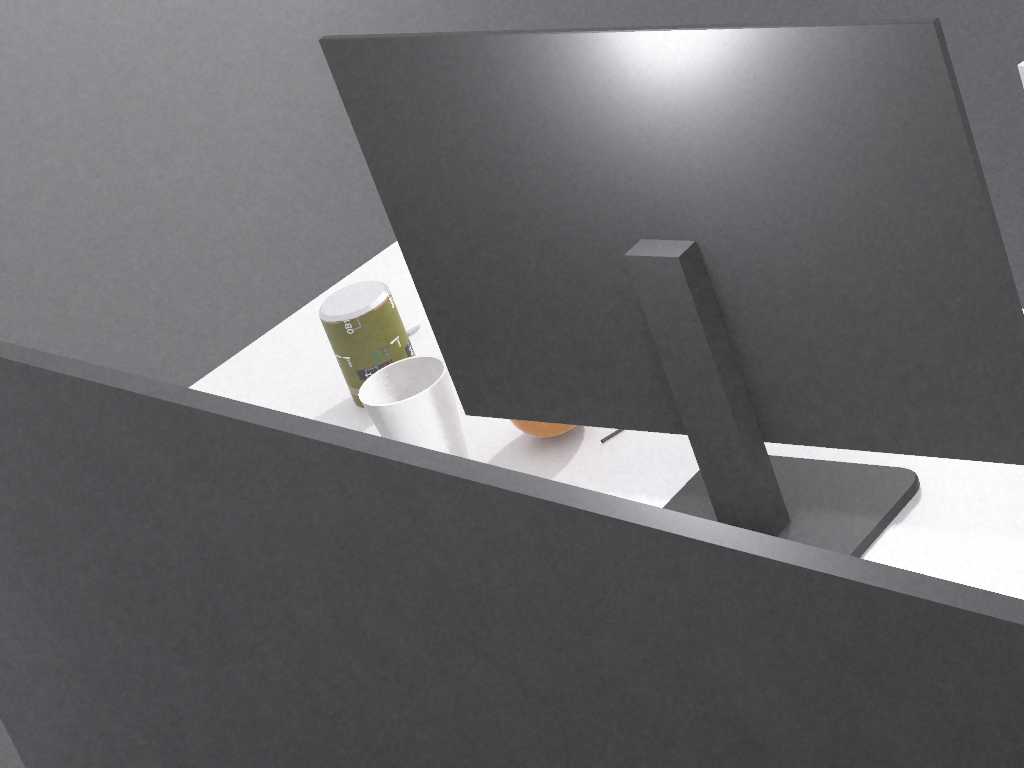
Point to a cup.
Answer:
(416, 404)

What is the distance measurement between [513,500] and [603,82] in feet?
1.393

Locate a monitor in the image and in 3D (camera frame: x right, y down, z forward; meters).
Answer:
(707, 248), at (0.154, -0.107, 2.271)

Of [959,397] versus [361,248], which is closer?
[959,397]

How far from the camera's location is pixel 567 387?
8.103ft

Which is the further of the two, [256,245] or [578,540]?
[256,245]

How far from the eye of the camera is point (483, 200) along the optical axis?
240.0 centimetres

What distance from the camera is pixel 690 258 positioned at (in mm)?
2269

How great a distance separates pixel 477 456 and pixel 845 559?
0.981m

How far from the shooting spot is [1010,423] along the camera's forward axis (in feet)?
7.153

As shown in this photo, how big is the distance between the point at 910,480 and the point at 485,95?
47.3 centimetres

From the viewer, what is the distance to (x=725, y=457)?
235.6 cm

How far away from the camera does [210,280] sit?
5.046 metres

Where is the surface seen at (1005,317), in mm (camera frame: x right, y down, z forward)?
(363, -49, 2123)

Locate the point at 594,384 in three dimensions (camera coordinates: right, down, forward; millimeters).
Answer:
(70, 0, 2446)

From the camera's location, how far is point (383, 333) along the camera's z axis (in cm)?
281.0

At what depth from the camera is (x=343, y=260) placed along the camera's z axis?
492.8 centimetres

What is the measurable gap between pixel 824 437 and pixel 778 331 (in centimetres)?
10.0

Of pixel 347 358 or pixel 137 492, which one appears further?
pixel 347 358
